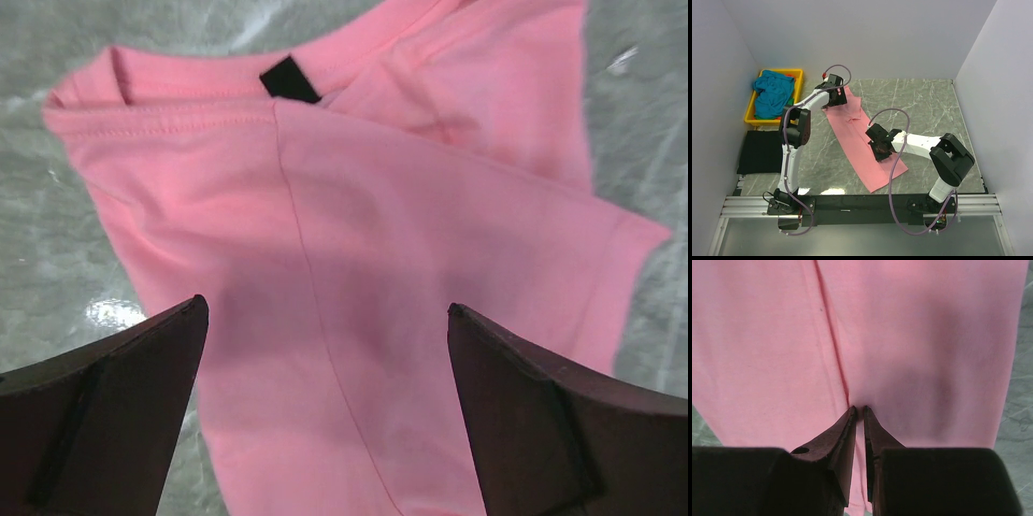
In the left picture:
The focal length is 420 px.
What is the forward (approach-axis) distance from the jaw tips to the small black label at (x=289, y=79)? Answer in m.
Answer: 0.085 meters.
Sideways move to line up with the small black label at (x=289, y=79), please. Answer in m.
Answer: 0.017 meters left.
